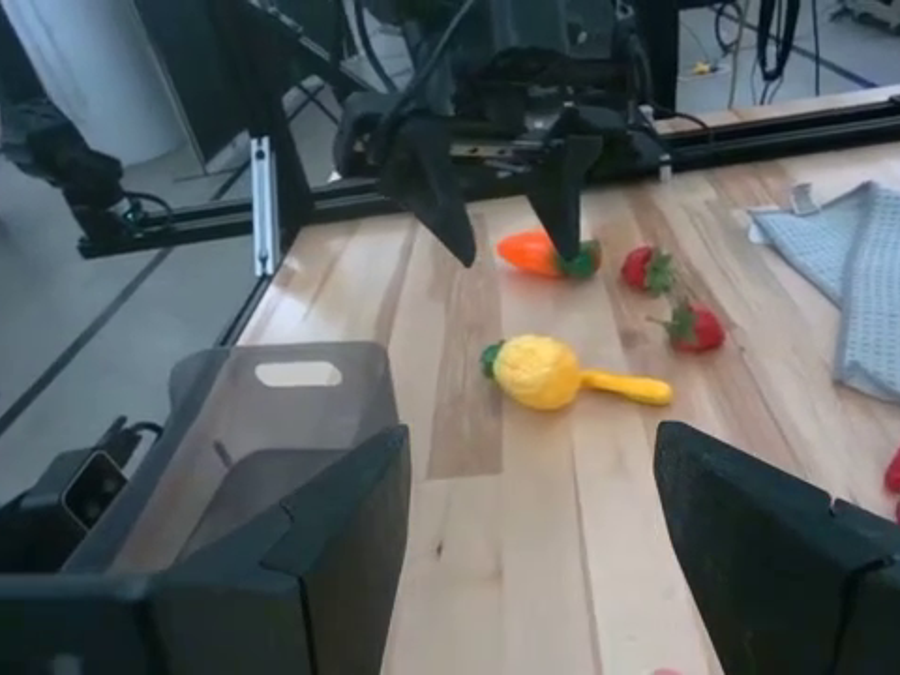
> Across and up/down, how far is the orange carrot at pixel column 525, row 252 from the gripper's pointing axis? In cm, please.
right 3.1, down 5.8
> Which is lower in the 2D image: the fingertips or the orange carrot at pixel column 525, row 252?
the fingertips
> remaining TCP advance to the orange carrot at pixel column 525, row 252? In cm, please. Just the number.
42.2
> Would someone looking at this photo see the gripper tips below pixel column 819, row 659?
no
